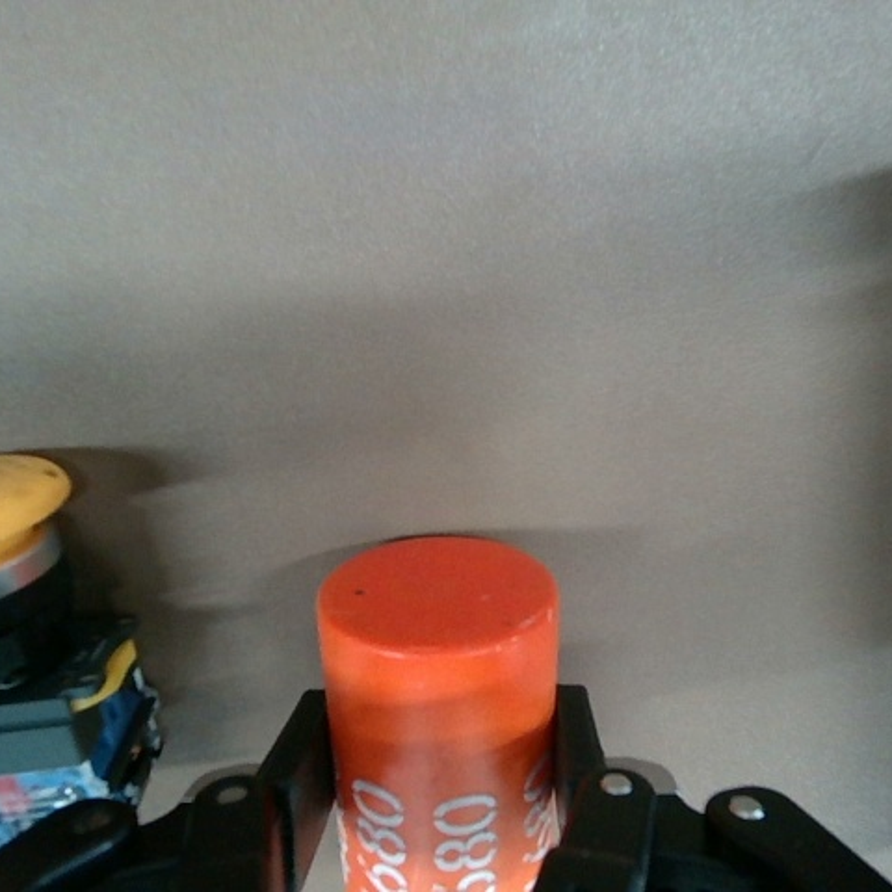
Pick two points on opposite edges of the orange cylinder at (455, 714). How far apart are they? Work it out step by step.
True size: about 4.1 cm
Edge pixels: (329, 714), (552, 714)
Size in the image = 552 - 329 = 223 px
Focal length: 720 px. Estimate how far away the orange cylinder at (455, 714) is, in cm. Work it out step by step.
Depth = focal length * true size / size in the image = 720 * 4.1 / 223 = 13.2 cm
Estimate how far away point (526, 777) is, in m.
0.130
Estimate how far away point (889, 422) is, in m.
0.165
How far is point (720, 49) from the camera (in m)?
0.135
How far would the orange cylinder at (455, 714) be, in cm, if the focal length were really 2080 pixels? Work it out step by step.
Depth = focal length * true size / size in the image = 2080 * 4.1 / 223 = 38.2 cm
